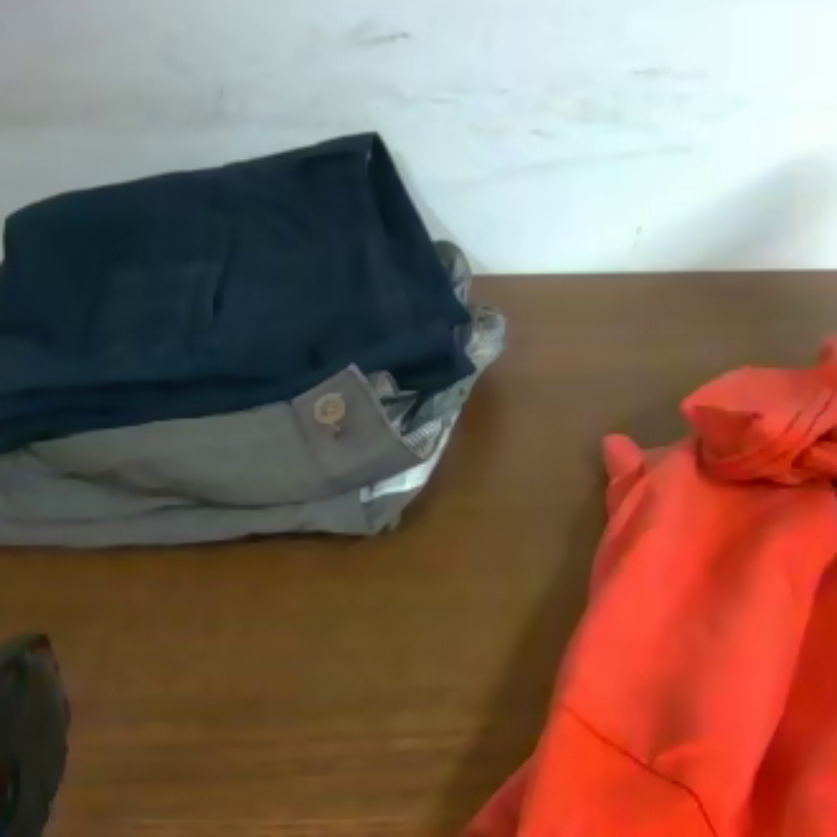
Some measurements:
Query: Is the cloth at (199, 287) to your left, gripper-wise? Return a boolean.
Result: True
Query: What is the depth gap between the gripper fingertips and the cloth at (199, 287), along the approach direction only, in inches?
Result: 13.6
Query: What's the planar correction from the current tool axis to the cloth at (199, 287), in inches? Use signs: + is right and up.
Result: (-5.7, -3.0)
